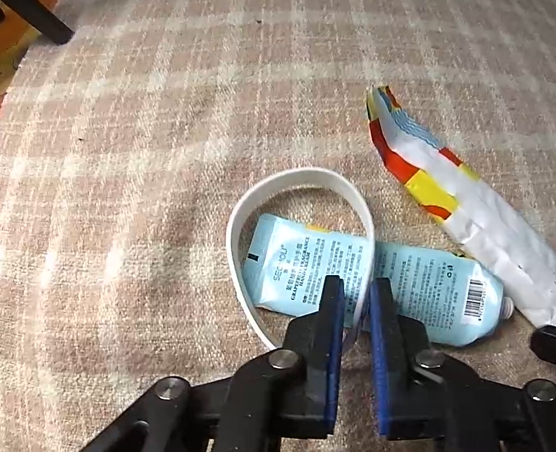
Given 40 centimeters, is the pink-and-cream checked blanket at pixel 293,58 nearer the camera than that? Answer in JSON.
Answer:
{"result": true}
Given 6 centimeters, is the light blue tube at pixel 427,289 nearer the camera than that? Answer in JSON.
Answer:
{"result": false}
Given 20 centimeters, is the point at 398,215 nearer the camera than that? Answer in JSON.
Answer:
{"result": true}
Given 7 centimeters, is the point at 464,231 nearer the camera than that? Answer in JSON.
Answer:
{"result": false}
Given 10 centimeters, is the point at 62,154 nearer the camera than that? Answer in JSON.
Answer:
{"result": false}
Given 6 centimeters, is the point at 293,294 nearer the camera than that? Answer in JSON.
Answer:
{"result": false}
